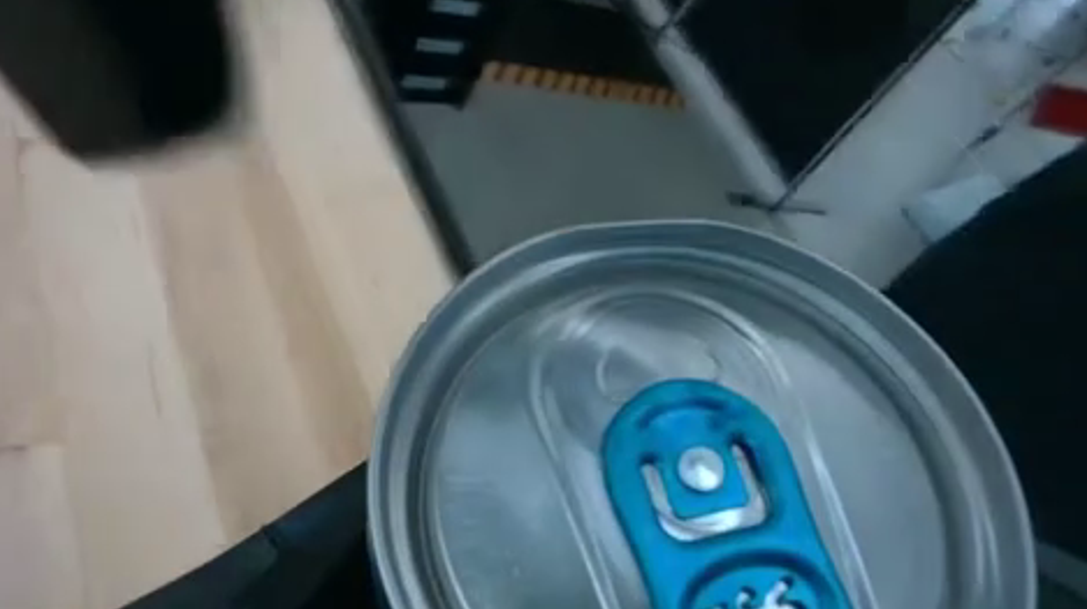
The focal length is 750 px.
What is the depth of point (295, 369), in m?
0.333
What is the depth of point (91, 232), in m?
0.327
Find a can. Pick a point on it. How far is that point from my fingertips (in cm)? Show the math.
Where the fingertips would meet: pixel (613, 469), depth: about 11.0 cm
Can: pixel (701, 529), depth: about 7.4 cm
Ahead = object depth - fingertip depth = 7.4 - 11.0 = -3.6 cm
Right of the fingertips: about 0.5 cm
Down from the fingertips: about 0.0 cm
Straight-line distance = sqrt(ahead^2 + right^2 + down^2) = sqrt((-3.6)^2 + 0.5^2 + 0.0^2) = 3.6 cm
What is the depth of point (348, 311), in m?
0.365
